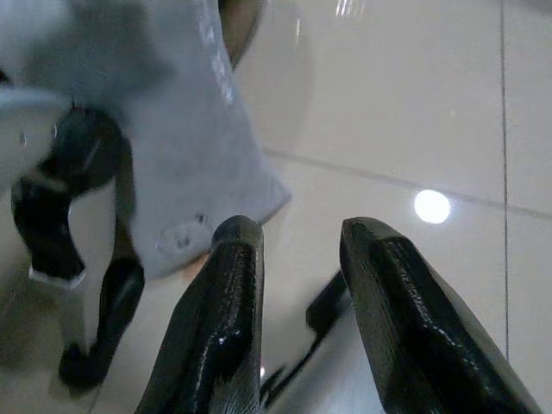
The actual distance between pixel 90,356 and pixel 208,36 is close to 46.2 cm.
Along the camera's viewing axis, pixel 90,356 is 50.2 cm out.
From the viewpoint of this photo, pixel 356,158 is 63.6 cm away.
